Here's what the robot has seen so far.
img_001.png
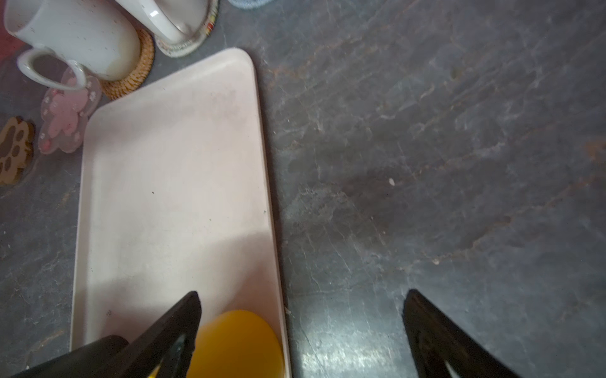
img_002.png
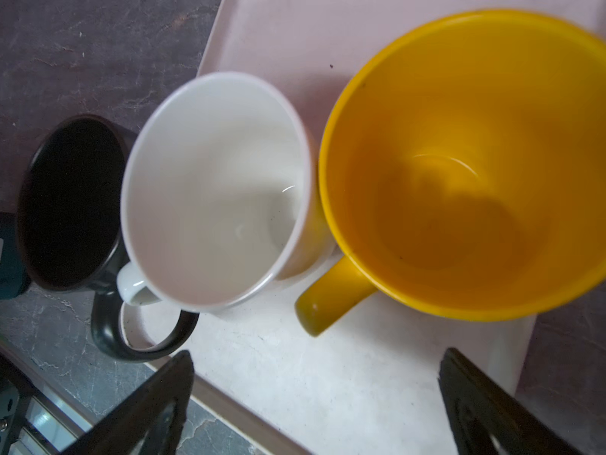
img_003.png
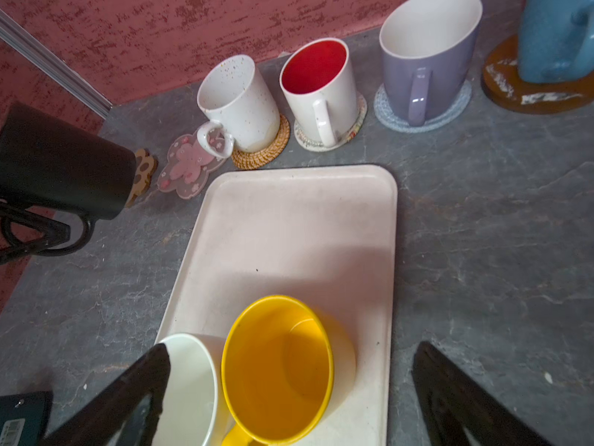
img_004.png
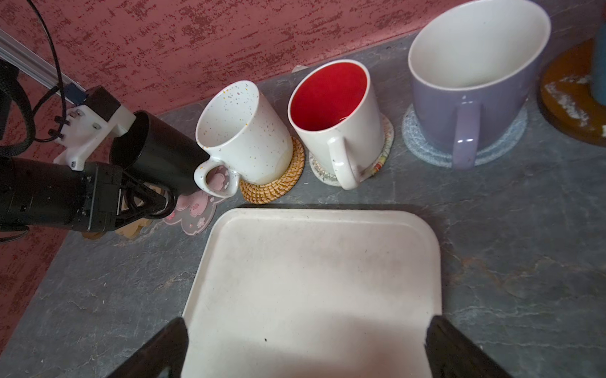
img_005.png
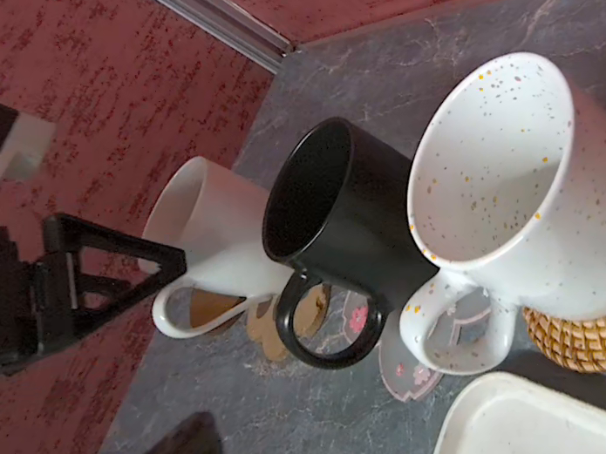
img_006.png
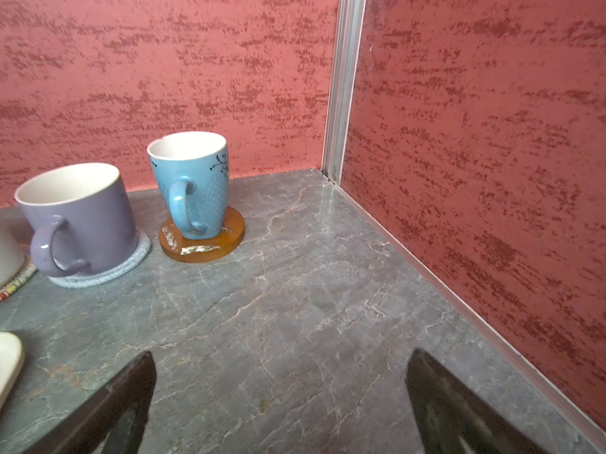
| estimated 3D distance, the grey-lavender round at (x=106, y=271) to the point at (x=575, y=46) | 46 centimetres |
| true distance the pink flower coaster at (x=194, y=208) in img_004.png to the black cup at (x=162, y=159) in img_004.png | 10 centimetres |
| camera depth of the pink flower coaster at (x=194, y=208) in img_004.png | 39 centimetres |
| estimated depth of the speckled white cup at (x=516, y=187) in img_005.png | 29 centimetres |
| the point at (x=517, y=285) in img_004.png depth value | 18 centimetres |
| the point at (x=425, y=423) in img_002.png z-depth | 15 centimetres |
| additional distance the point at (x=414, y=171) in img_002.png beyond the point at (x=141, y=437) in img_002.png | 7 centimetres |
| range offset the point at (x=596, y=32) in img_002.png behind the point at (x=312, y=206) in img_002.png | 5 centimetres |
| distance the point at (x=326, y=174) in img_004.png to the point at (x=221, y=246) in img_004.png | 17 centimetres |
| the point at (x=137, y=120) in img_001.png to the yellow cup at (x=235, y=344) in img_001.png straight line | 29 centimetres |
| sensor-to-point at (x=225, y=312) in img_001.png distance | 20 centimetres |
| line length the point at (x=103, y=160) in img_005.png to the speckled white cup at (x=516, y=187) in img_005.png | 56 centimetres |
